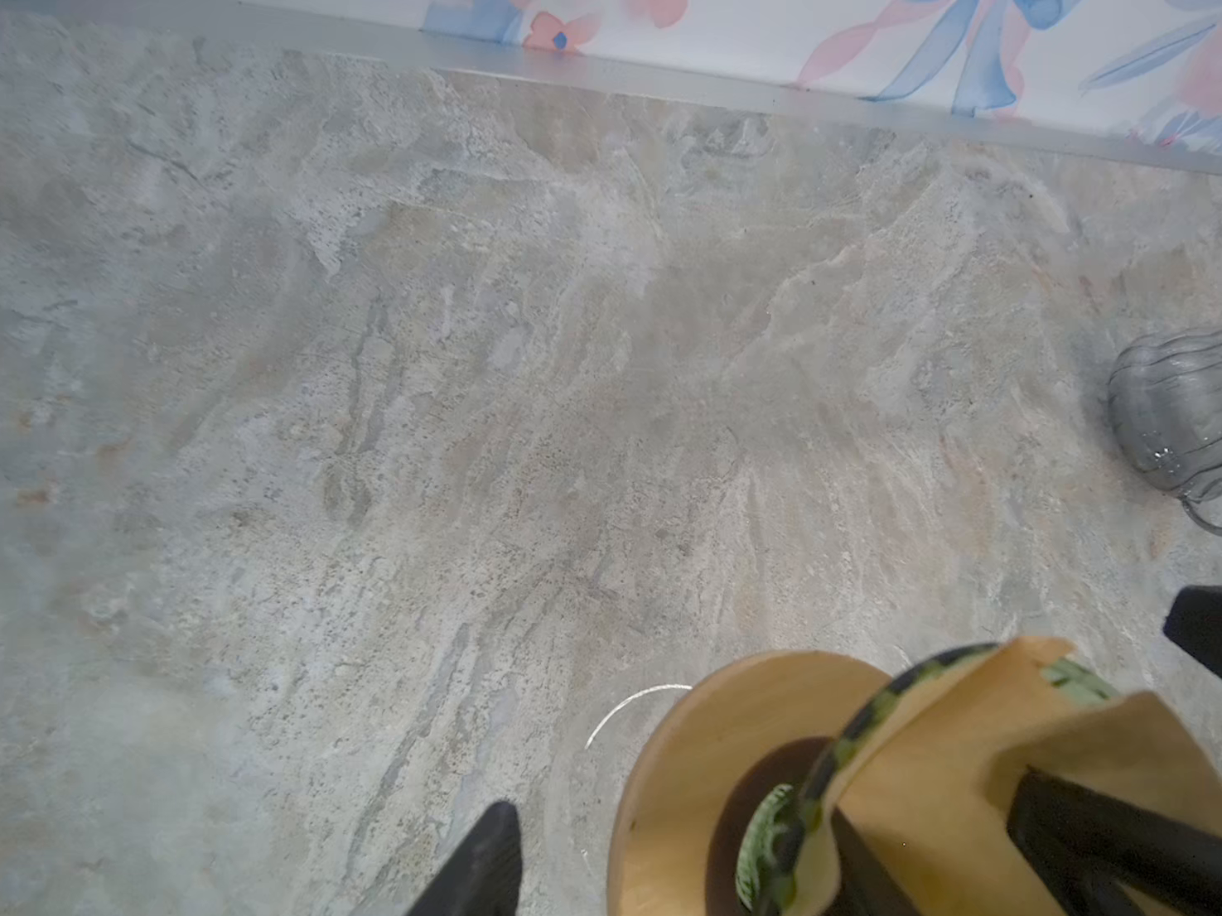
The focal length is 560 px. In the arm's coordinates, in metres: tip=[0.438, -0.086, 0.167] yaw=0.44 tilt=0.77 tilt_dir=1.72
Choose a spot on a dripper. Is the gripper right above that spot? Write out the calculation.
Dripper: pixel (686, 776)
Going straight down, the gripper lands at: (619, 787)
Error right in the picture ~ 0.015 m
Error up in the picture ~ 0.002 m
Picture right, in the arm's axes = (cos(yaw), sin(yaw)) = (cos(0.44), sin(0.44)) = (0.905, 0.426)
Picture up, in the arm's axes = (-sin(yaw), cos(yaw)) = (-0.426, 0.905)
Move = error right * picture right + error up * picture up = 0.015 * (0.905, 0.426) + 0.002 * (-0.426, 0.905) = (0.013, 0.008) m
New position = tip + move = (0.438, -0.086) + (0.013, 0.008) = (0.451, -0.078) m
Distance to move = sqrt(0.013**2 + 0.008**2) = 0.015 m
Lined up (within 0.02 m)? 0.015 < 0.02, so yes
